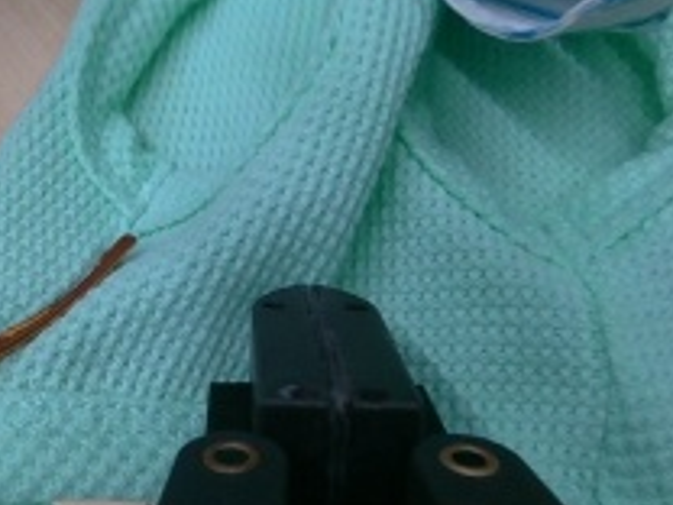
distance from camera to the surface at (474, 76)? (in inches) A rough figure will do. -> 5 inches, roughly.
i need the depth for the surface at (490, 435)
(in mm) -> The camera is 92 millimetres from the surface at (490, 435).
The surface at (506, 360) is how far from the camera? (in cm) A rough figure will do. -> Roughly 10 centimetres from the viewpoint.
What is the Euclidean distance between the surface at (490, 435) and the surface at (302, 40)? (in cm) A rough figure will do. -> approx 8 centimetres
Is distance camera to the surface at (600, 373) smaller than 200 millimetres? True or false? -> True
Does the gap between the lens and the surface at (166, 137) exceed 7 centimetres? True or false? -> True
